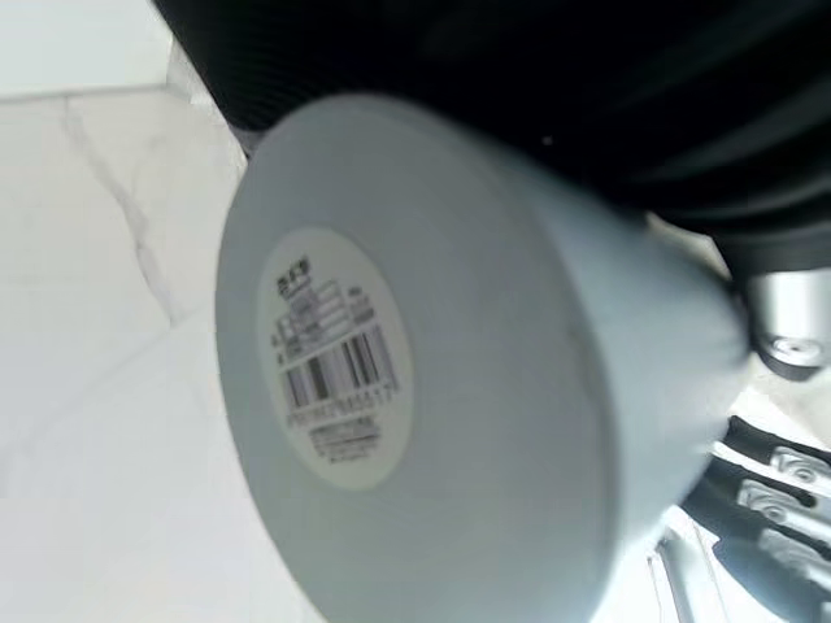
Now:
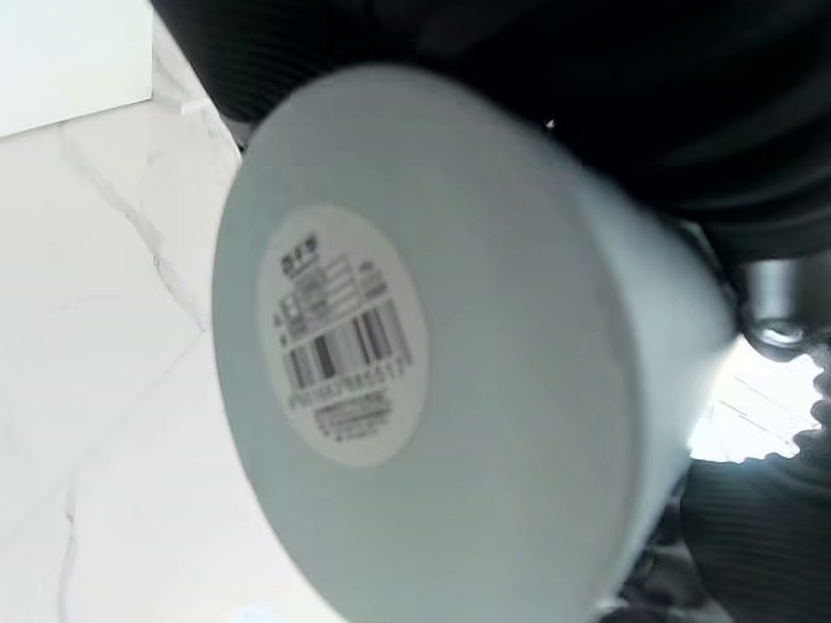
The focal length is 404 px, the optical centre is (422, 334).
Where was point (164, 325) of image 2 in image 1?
[134, 313]
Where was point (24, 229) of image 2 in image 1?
[6, 194]
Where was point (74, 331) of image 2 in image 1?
[37, 306]
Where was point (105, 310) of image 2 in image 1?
[74, 289]
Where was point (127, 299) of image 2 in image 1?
[100, 281]
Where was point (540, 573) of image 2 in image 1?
out of view
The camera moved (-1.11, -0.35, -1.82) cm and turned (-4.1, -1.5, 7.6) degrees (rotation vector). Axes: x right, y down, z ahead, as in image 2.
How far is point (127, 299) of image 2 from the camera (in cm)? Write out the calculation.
Match in image 1: (100, 281)
Lens distortion: small
Without the rotation = (100, 281) rotated by (4.1, 1.5, -7.6) degrees = (108, 295)
Shift in x = 108 - 127 = -19 px
Pixels from centre = 108 - 422 = -314 px
Depth = (focal length × move right - pixels from centre × move ahead) / shift = (404 × (-1.11) - (-314) × (-1.82)) / (-19) = (-448.44 - 571.48) / (-19) = -1019.92 / (-19) = 53.7 cm
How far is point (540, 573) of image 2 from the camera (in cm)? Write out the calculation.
Match in image 1: out of view, so can't triangulate
Estimated depth ≈ 5.5 cm
